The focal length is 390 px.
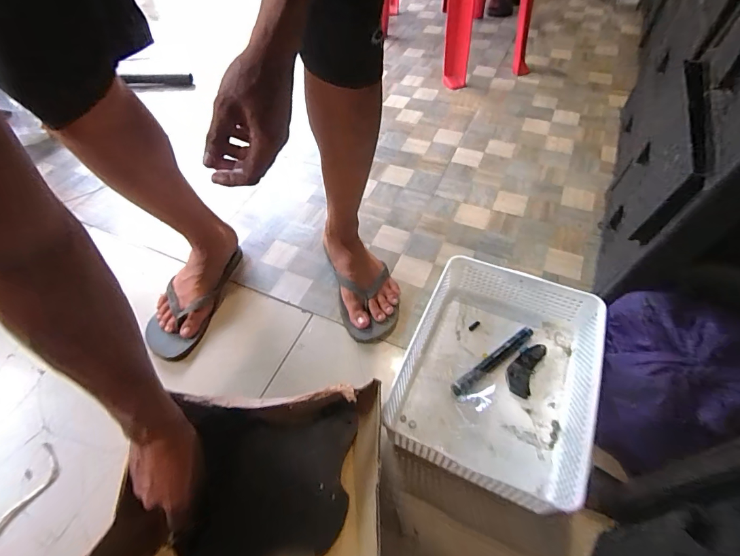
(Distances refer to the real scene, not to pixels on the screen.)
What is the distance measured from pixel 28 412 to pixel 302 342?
1.542 ft

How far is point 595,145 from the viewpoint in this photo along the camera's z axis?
1.001 metres

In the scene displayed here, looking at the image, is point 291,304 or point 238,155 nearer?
point 238,155

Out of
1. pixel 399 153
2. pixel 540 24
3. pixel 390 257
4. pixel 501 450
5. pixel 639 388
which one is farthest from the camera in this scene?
pixel 540 24

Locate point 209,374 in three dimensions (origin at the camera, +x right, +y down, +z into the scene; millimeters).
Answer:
(-270, 162, 629)

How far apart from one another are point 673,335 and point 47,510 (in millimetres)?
878

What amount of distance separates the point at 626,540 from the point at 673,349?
0.243 meters

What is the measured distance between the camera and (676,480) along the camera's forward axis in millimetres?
450

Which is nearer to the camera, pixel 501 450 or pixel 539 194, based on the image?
pixel 501 450

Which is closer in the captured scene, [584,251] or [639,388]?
[639,388]

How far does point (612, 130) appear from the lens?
1.040m

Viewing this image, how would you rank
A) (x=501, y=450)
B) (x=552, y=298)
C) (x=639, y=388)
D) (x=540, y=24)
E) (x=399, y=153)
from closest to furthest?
(x=639, y=388)
(x=501, y=450)
(x=552, y=298)
(x=399, y=153)
(x=540, y=24)

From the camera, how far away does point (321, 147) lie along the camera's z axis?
0.578m

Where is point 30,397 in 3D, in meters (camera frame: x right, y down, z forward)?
(-0.582, 0.204, 0.623)

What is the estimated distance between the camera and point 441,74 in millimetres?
1290

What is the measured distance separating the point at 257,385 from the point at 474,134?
0.867m

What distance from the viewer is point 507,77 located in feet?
4.128

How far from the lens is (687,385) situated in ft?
1.556

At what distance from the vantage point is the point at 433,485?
537mm

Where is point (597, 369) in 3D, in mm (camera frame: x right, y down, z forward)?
(314, 127, 559)

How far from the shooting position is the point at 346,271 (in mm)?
701

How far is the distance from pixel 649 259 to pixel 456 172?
49.3 centimetres

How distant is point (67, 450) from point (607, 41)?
190.4 cm
